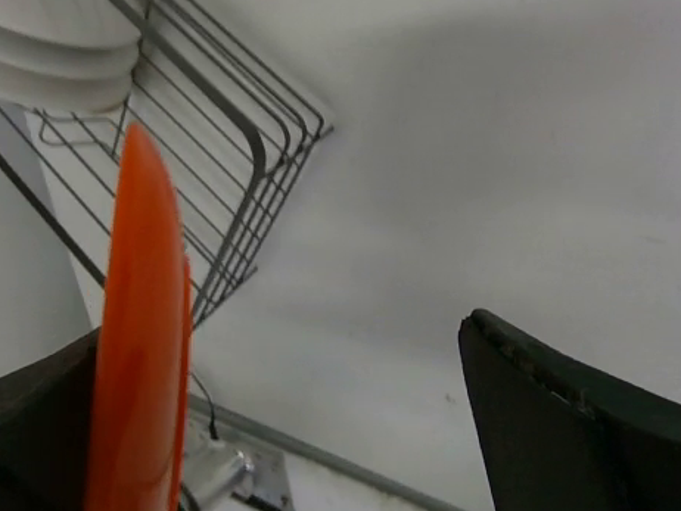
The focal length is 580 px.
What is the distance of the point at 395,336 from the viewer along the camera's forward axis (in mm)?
476

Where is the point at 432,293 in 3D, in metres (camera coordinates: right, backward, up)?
(0.068, -0.436, -0.028)

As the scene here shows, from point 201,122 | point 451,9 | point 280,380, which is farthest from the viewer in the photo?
point 280,380

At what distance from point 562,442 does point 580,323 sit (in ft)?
1.013

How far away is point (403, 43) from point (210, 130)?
20.7cm

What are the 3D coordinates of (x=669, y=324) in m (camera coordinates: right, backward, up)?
(0.191, -0.346, -0.040)

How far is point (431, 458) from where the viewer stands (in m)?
0.509

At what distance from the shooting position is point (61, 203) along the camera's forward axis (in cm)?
72.3

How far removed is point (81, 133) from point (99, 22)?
25.5cm

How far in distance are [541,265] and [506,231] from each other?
1.20 inches

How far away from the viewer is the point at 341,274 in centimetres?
48.3

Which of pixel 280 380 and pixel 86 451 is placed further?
pixel 280 380

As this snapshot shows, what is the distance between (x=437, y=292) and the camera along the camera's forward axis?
0.434 m

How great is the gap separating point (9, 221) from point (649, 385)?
79.0cm

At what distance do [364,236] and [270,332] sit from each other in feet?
0.563

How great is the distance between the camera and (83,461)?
10.4cm

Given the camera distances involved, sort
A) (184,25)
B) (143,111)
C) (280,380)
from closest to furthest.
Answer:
(184,25)
(143,111)
(280,380)

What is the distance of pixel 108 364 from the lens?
105 millimetres

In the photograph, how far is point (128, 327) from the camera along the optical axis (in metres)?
0.105

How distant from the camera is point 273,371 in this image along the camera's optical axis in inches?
23.33

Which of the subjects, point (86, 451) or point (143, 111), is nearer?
point (86, 451)

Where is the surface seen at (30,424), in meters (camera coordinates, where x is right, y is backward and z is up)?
(-0.046, -0.085, -0.025)
